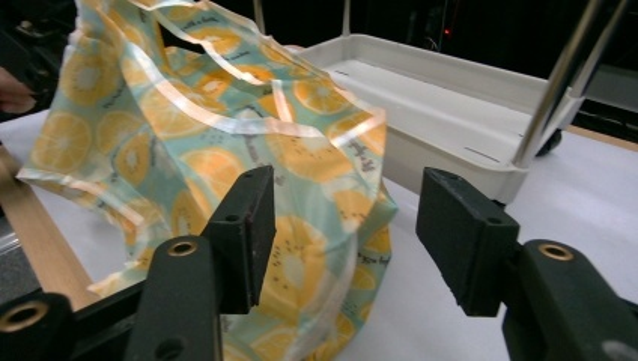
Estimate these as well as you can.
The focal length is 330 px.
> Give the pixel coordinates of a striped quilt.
no striped quilt in this image
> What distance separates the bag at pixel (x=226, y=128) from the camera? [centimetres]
around 17.0 cm
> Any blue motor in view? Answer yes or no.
no
